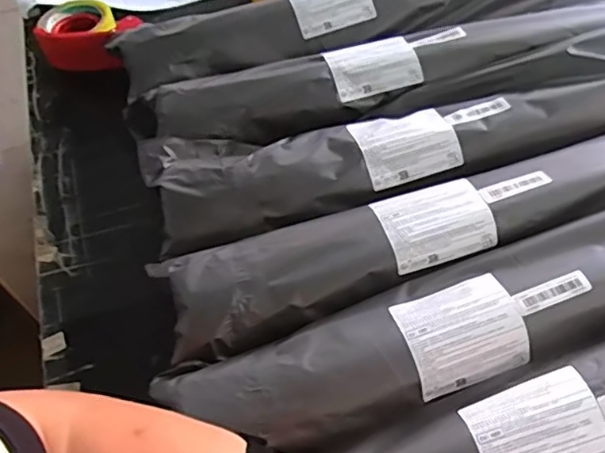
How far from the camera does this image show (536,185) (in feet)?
1.83

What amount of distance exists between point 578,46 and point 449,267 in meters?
0.31

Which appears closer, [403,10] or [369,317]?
[369,317]

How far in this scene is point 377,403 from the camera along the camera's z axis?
0.47 metres

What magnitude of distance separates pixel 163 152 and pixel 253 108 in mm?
112

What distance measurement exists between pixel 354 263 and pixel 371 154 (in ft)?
0.43

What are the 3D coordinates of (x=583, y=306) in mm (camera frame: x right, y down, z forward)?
(243, 69, 499)

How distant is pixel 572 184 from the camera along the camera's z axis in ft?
1.84

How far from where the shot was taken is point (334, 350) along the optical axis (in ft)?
1.60

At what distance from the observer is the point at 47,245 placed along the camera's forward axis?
0.69 m

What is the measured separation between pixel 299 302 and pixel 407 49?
0.34 metres

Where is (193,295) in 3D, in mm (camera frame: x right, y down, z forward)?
(-96, 61, 532)

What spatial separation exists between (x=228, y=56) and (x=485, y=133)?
1.117ft

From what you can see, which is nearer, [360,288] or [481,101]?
[360,288]

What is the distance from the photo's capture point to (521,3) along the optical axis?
0.78 m

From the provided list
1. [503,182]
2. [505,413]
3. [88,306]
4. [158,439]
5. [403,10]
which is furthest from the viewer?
[403,10]

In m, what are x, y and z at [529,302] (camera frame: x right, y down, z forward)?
(0.192, 0.064, 0.493)

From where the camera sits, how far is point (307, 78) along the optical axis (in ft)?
2.23

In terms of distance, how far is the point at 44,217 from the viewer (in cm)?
72.1

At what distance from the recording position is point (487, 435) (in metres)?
0.43

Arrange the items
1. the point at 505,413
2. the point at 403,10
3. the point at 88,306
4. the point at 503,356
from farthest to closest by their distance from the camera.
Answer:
the point at 403,10 → the point at 88,306 → the point at 503,356 → the point at 505,413

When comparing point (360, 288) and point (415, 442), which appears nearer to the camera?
point (415, 442)

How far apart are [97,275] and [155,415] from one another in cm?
31.6
